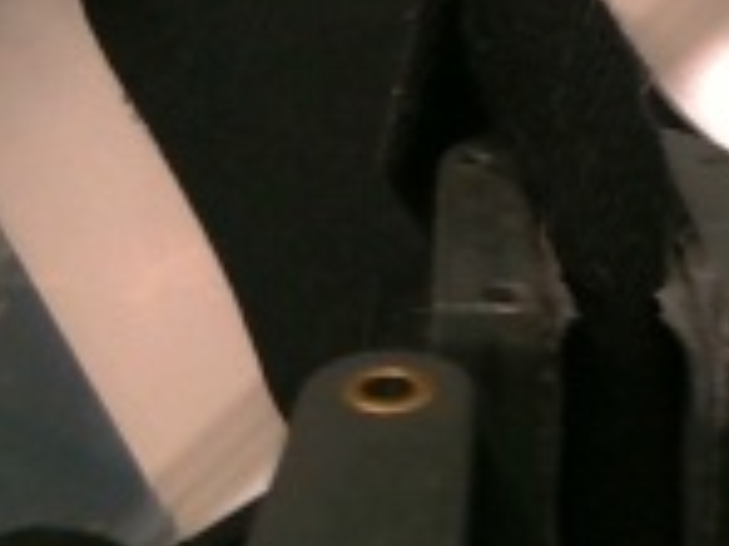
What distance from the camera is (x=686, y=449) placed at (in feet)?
0.263

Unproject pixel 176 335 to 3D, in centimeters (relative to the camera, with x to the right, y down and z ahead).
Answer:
(-3.4, 1.1, 20.5)

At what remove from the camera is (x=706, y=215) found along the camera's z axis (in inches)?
3.36

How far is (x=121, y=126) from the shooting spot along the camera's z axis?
237mm

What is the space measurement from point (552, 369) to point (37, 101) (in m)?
0.199

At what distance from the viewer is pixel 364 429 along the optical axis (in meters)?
0.069

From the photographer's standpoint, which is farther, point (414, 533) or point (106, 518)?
point (106, 518)

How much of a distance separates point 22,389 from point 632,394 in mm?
158

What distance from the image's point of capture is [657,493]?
0.273ft

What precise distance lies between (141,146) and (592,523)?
0.166m

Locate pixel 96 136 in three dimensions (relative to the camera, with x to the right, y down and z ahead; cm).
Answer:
(-5.7, -3.0, 23.9)

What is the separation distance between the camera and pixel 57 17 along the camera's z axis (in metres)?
0.263

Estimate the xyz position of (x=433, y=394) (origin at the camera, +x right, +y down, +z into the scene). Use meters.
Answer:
(0.005, 0.008, 0.072)

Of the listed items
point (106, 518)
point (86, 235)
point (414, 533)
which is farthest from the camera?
point (86, 235)

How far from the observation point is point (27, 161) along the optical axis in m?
0.244

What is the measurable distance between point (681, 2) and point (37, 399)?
14.0 centimetres

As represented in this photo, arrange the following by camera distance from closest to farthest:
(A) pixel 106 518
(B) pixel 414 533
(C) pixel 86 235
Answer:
(B) pixel 414 533, (A) pixel 106 518, (C) pixel 86 235

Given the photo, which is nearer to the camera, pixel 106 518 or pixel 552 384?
pixel 552 384

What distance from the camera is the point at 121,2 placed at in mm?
252

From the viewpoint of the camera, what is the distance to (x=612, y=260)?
8.6 cm

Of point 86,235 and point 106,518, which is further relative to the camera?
point 86,235

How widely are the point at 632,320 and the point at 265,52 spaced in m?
0.153
